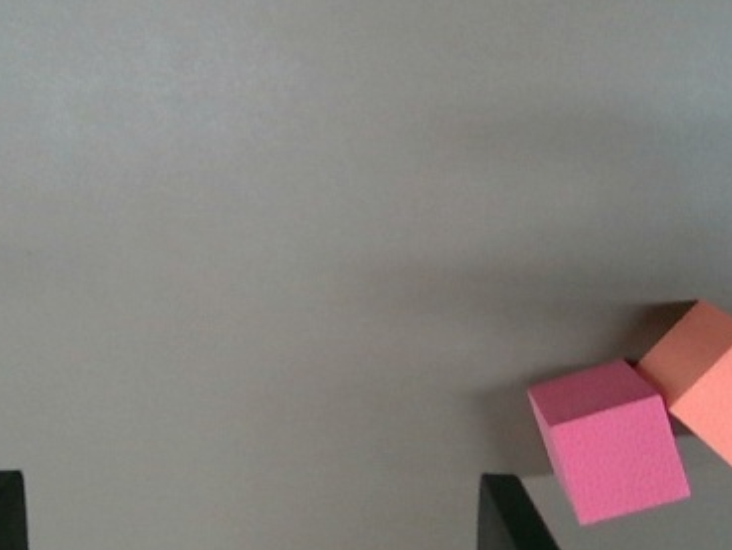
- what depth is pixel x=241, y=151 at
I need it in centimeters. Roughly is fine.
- 46 cm.
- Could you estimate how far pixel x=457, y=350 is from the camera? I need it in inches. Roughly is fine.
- 19 in.
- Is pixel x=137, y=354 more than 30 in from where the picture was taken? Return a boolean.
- False
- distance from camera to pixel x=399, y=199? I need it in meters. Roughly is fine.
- 0.46 m.
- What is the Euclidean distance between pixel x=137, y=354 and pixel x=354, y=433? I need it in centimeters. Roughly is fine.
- 15 cm.
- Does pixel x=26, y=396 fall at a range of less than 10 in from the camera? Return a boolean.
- False
